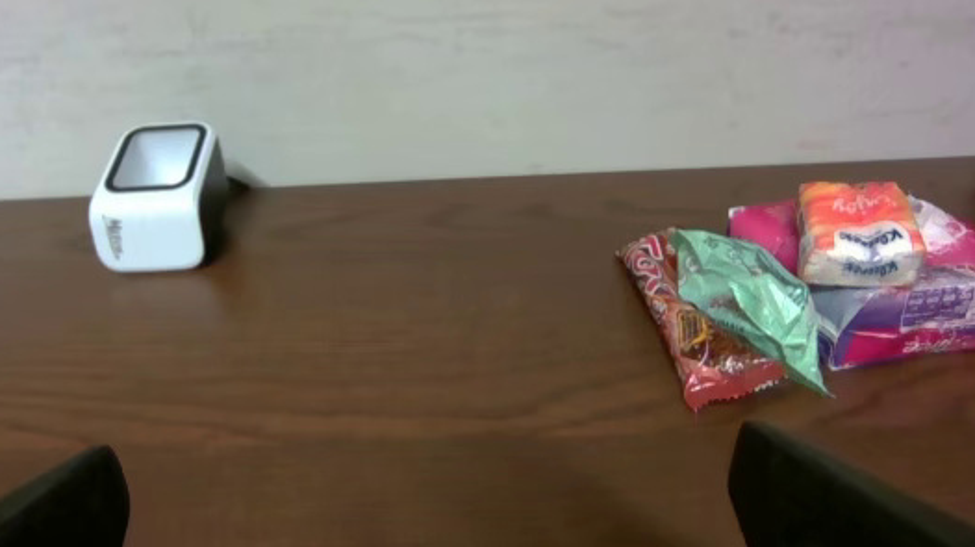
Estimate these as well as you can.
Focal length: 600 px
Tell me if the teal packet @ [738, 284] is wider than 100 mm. No
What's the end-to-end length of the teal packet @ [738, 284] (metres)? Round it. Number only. 0.11
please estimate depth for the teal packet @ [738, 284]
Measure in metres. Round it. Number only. 0.35
